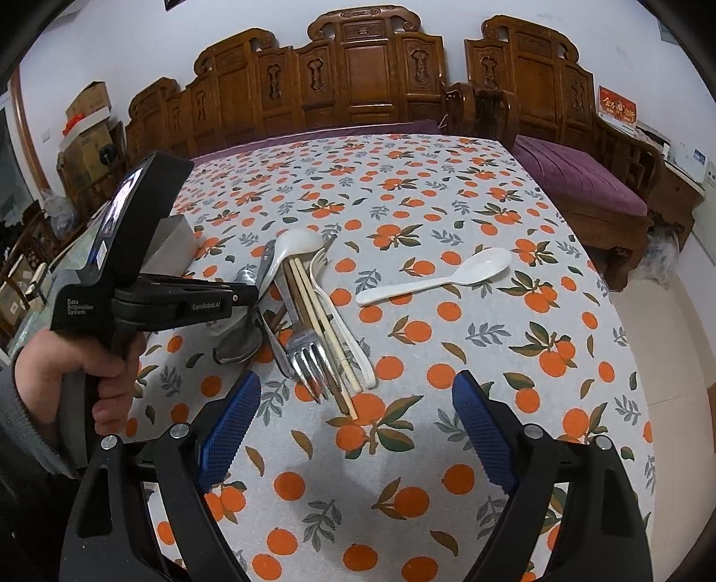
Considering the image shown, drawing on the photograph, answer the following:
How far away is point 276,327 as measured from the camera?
239 mm

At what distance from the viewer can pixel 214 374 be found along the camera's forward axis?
212 mm

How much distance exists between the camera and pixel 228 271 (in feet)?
0.988

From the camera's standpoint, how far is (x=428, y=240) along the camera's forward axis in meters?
0.295

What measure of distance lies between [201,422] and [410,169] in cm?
46.4

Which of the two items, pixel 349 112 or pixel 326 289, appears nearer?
pixel 326 289

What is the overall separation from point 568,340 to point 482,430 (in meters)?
0.176

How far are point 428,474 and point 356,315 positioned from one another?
0.141 m

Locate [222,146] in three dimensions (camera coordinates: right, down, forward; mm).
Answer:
(-746, -870, 1228)

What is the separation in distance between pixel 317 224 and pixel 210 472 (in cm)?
31.4

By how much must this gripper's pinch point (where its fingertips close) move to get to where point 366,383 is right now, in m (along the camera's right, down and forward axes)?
(0.006, 0.022, 0.066)

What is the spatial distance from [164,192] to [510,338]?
0.267 m

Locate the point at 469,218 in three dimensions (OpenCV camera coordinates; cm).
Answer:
(14.2, -10.6, 31.6)

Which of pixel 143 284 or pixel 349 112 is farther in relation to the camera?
pixel 349 112

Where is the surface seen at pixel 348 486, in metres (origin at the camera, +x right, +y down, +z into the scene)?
(-0.005, 0.117, 0.147)

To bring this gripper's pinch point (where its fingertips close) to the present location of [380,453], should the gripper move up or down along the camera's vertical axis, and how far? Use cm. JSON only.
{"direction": "down", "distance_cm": 6.2}

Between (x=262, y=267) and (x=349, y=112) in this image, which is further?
(x=349, y=112)

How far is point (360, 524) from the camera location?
12.9 cm

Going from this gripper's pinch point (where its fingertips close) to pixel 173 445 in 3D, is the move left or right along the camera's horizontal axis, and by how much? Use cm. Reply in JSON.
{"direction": "left", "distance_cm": 5.8}

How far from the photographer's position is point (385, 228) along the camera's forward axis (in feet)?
1.039

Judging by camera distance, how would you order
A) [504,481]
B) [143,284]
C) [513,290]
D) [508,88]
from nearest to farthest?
[504,481] → [143,284] → [513,290] → [508,88]

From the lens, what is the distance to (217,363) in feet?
0.718

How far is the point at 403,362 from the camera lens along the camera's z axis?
20.3cm

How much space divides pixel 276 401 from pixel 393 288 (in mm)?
136

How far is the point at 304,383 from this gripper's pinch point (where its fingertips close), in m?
0.085

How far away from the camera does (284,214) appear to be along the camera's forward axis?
1.212 feet

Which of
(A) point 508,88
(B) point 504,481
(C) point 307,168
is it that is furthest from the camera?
(A) point 508,88
